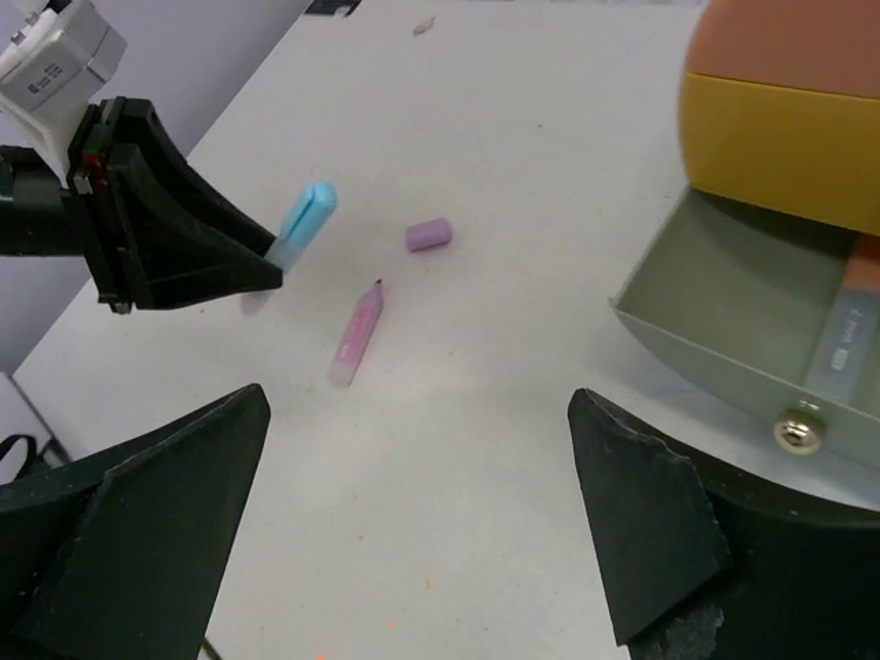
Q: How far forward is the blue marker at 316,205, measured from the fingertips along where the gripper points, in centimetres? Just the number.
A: 17.8
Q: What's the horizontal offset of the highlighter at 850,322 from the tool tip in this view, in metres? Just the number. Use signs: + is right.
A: 0.238
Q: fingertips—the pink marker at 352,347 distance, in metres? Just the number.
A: 0.333
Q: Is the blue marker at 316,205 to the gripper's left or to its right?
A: left
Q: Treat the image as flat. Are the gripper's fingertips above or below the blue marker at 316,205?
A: below
